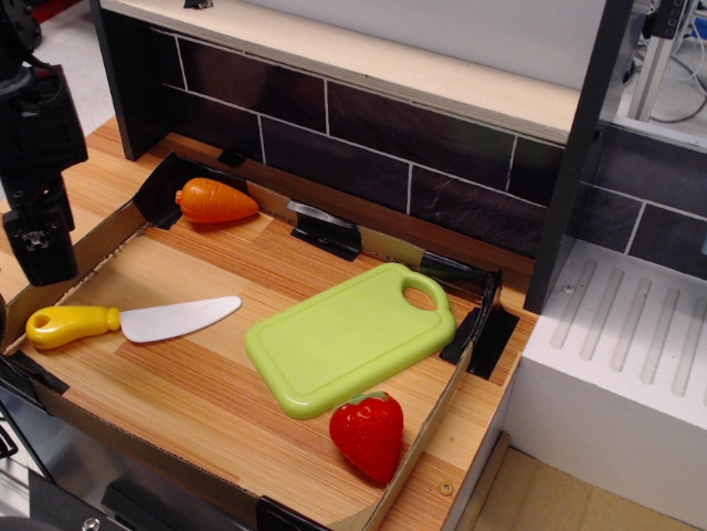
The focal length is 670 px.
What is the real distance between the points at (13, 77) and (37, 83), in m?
0.01
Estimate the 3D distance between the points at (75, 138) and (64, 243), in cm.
5.6
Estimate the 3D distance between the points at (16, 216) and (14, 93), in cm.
6.1
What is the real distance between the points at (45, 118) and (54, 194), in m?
0.08
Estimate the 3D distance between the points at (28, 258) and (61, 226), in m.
0.03
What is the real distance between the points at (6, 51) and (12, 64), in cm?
0.8
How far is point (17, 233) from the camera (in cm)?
34.8
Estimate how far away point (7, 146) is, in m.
0.35
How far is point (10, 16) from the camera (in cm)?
31.9
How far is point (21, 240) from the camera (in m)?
0.35
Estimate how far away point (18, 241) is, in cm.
35.0
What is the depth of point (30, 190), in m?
0.34
